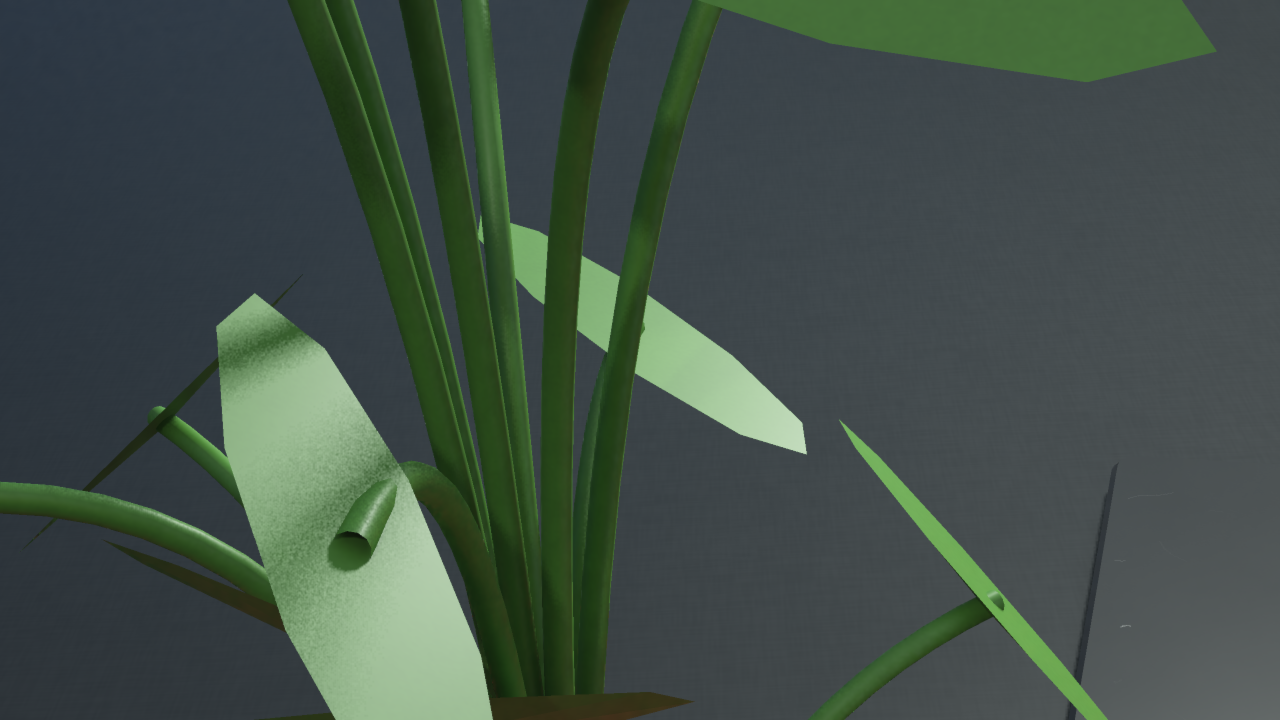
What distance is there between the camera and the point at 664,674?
73.8 centimetres

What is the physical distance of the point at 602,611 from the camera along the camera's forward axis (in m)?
0.328

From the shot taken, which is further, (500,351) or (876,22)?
(500,351)

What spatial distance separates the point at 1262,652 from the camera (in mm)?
705

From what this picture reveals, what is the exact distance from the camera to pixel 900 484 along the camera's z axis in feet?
1.304

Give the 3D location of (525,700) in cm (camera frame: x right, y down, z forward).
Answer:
(-1.2, 3.5, 25.0)

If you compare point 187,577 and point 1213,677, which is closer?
point 187,577

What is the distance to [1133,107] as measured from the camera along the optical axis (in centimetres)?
120.0

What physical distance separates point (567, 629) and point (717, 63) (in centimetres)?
102.0

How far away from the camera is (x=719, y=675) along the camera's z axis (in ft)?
2.413

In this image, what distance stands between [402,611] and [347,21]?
0.086 m

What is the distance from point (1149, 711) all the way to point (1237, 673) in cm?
3.4

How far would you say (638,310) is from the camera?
0.313 meters

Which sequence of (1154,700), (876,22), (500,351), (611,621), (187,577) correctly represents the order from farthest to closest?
(611,621)
(1154,700)
(500,351)
(187,577)
(876,22)

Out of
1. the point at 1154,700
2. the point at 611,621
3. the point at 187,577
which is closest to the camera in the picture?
the point at 187,577

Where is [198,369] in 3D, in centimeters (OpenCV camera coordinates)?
(-17.9, 0.4, 97.5)

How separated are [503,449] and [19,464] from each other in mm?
643

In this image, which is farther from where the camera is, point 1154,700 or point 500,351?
point 1154,700

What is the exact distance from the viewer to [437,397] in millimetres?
297

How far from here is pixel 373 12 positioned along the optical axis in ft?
4.759

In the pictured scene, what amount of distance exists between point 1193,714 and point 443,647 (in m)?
0.494

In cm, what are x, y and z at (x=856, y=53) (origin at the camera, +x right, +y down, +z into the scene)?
(11.8, -16.7, 131.2)

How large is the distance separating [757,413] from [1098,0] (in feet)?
0.557
